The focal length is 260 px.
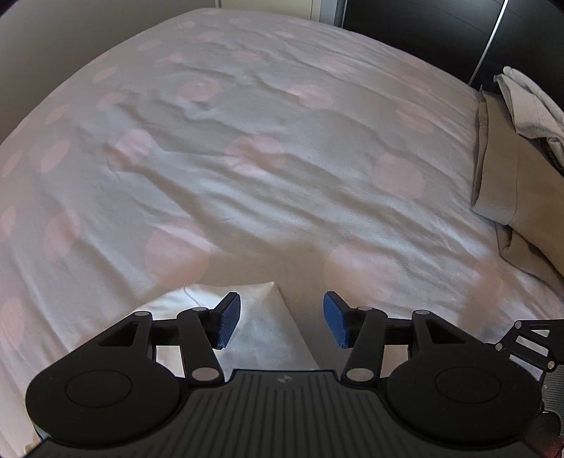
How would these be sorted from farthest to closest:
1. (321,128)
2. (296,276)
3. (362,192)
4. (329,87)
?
(329,87), (321,128), (362,192), (296,276)

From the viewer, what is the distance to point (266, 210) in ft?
0.85

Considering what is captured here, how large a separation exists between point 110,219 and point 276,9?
5.947ft

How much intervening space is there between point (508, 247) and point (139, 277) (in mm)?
418

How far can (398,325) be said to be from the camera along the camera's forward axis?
0.09 meters

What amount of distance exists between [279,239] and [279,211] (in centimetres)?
3.0

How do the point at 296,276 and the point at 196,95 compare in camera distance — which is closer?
the point at 296,276

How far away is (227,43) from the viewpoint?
0.45 metres

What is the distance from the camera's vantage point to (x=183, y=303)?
20.4 centimetres

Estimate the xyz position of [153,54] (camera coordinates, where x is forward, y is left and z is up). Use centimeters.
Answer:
(44.1, 29.6, 41.1)

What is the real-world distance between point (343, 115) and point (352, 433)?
0.37m

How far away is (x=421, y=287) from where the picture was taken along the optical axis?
0.23 m

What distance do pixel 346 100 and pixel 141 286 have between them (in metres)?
0.36

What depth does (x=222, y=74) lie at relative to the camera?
1.240ft

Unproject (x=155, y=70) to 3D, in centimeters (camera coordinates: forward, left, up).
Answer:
(39.9, 25.1, 32.4)

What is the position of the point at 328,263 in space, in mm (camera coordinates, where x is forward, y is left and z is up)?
(237, -40, -26)

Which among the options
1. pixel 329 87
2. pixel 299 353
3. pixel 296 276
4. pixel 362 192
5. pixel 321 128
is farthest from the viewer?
pixel 329 87

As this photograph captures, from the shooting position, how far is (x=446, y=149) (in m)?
0.33

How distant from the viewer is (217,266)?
0.23 metres

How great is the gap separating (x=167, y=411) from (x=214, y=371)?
0.02 meters

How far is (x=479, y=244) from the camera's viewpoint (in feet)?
0.83

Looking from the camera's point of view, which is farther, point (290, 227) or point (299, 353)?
point (290, 227)
